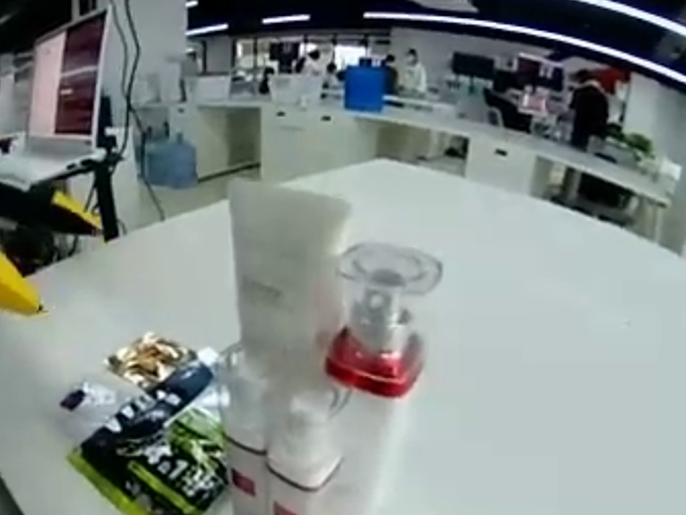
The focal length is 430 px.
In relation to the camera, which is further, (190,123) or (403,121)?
(190,123)

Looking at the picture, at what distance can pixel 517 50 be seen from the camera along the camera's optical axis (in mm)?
4413

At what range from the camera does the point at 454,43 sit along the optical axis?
184.76 inches

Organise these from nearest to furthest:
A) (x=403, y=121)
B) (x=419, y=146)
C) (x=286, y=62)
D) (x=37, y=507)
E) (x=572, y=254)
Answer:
(x=37, y=507)
(x=572, y=254)
(x=403, y=121)
(x=419, y=146)
(x=286, y=62)

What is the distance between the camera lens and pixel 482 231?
0.724 metres

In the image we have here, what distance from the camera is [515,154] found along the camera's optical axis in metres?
2.188

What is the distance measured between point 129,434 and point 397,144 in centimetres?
328.0

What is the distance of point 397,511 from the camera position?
8.96 inches

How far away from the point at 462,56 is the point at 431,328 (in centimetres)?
505.1

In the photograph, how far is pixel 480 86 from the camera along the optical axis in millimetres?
4290

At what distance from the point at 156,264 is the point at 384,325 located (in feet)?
1.433

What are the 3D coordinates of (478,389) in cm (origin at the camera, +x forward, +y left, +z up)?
(34.2, -11.8, -10.8)

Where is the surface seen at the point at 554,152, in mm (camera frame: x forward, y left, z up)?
(2403, -1311, 703)

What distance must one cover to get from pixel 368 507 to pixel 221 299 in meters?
0.305

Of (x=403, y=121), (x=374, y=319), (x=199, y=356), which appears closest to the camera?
(x=374, y=319)

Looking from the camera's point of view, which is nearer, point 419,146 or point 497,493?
point 497,493

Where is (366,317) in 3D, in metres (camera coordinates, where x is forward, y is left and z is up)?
(0.163, -0.009, -0.023)

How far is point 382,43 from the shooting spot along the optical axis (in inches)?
197.48

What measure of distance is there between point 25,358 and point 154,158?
3.456 meters

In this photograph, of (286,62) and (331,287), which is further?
(286,62)

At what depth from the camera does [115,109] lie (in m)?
3.796

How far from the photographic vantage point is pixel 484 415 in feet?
1.025

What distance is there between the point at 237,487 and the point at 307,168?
286.3 centimetres
